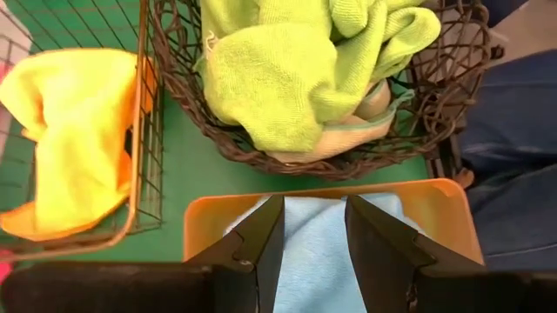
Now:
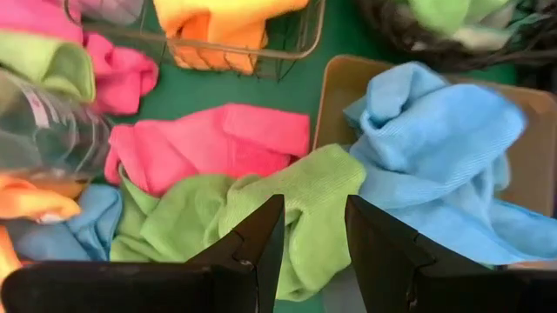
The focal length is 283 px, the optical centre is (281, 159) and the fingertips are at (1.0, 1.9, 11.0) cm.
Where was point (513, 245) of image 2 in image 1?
out of view
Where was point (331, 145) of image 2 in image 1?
out of view
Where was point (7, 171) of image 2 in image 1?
out of view
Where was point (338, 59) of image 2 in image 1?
[199, 201]
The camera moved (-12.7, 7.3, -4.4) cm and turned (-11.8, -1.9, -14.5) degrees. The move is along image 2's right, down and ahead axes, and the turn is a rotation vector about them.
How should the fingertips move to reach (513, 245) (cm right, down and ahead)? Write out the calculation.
Match in image 1: out of view, so can't triangulate
Estimated depth ≈ 26.0 cm
Right of the camera ≈ 21.7 cm
Down from the camera ≈ 8.1 cm
From the fingertips = (right, down, depth) − fingertips = (21.7, 8.1, 26.0) − (1.0, 1.9, 11.0) = (20.7, 6.2, 15.0) cm
If I closed now, would that point be between the fingertips? no
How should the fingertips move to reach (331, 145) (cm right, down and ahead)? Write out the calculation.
Match in image 1: out of view, so can't triangulate
Estimated depth ≈ 26.2 cm
Right of the camera = (x − centre x) × depth ÷ focal length = (331 − 281) × 26.2 ÷ 283 = 4.6 cm
Down from the camera = (y − centre y) × depth ÷ focal length = (145 − 159) × 26.2 ÷ 283 = -1.3 cm
From the fingertips = (right, down, depth) − fingertips = (4.6, -1.3, 26.2) − (1.0, 1.9, 11.0) = (3.6, -3.2, 15.2) cm
If I closed now, would that point be between the fingertips? no
